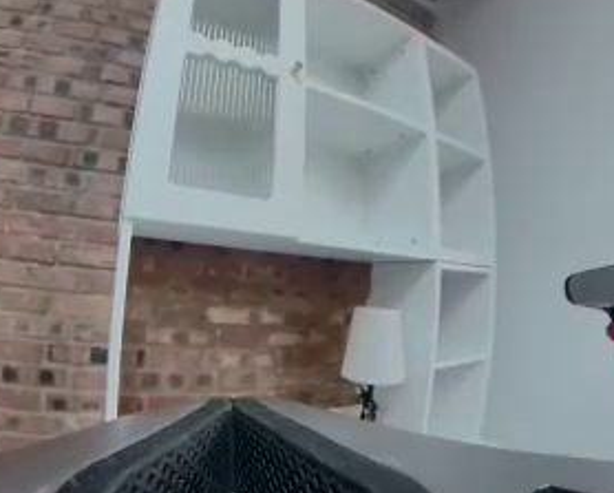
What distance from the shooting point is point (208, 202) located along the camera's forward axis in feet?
1.630

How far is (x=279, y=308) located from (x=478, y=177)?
2.366 ft

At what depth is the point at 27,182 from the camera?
1.891ft

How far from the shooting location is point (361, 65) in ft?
3.297

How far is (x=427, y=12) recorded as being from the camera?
1484 mm

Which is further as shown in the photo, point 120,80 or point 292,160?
point 120,80

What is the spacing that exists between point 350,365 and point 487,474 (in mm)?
784

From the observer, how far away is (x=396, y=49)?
927mm

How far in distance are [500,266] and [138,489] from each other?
1.381 m

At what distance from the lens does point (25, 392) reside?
0.549 metres

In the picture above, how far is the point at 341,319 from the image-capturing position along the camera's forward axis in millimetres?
1035

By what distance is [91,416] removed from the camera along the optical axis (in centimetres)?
63.0

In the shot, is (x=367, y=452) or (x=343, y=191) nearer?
(x=367, y=452)

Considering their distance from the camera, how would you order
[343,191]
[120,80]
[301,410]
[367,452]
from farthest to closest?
1. [343,191]
2. [120,80]
3. [301,410]
4. [367,452]

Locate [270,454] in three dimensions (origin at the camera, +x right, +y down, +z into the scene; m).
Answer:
(-0.008, 0.060, 0.088)

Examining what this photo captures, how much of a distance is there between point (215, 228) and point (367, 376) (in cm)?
50.6

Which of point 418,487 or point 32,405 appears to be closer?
point 418,487

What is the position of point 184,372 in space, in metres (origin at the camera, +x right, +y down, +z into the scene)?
(-0.292, 0.318, 0.763)

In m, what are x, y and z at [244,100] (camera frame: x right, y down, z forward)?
(-0.103, -0.257, 0.550)

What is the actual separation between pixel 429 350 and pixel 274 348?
39.7cm

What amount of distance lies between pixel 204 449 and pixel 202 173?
1.538 ft

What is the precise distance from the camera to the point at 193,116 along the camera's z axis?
1.631ft

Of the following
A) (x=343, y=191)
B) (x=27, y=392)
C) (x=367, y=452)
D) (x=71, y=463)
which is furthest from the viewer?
(x=343, y=191)
